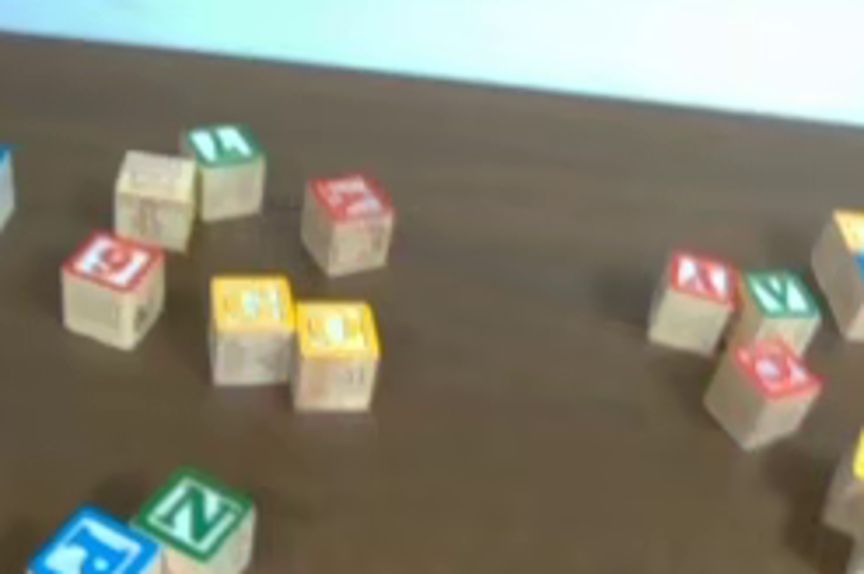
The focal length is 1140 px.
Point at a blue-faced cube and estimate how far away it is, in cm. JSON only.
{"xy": [96, 568], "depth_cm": 34.6}
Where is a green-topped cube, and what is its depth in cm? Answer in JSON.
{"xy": [197, 516], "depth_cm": 36.7}
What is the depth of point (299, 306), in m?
0.446
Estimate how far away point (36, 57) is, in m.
0.596
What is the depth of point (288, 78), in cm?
62.1
